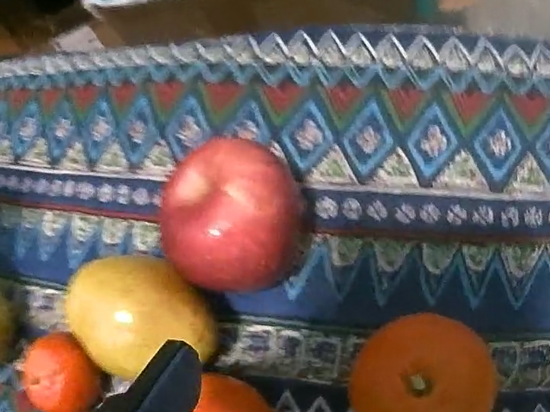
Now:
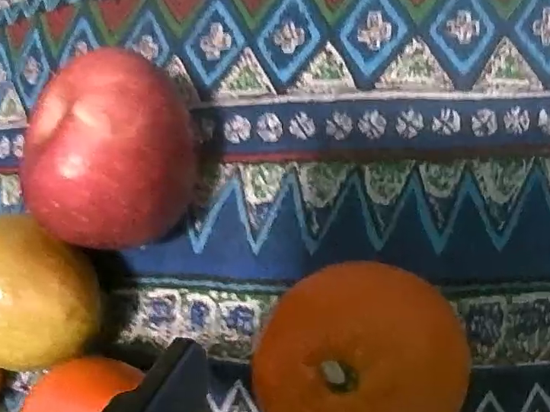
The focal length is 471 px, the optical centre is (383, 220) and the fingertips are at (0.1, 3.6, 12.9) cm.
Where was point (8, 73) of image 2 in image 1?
[112, 128]
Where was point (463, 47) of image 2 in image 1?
[498, 159]
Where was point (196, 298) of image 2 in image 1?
[289, 334]
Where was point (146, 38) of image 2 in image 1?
[248, 122]
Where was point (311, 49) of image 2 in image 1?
[386, 151]
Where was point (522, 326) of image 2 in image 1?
[530, 363]
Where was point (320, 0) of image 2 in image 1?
[393, 113]
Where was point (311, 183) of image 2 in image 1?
[382, 253]
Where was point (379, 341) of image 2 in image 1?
[445, 364]
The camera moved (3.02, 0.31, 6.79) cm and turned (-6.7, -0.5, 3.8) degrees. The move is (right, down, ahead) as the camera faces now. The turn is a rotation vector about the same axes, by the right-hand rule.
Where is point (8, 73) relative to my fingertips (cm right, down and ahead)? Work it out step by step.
In image 1: (112, 128)
Lens distortion: too large to triangulate
Estimated depth ~ 18.8 cm
Right of the camera ~ -20.6 cm
Down from the camera ~ -8.0 cm
Offset = (right, down, depth) - fingertips = (-20.6, -8.0, 18.8) - (0.1, 3.6, 12.9) = (-20.7, -11.6, 5.9) cm
If I closed now, would that point be between the fingertips? no
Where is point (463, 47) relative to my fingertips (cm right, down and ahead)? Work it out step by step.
In image 1: (498, 159)
Lens distortion: too large to triangulate
Estimated depth ~ 18.1 cm
Right of the camera ~ 3.3 cm
Down from the camera ~ -7.0 cm
Offset = (right, down, depth) - fingertips = (3.3, -7.0, 18.1) - (0.1, 3.6, 12.9) = (3.2, -10.6, 5.2) cm
If I closed now, would that point be between the fingertips? no
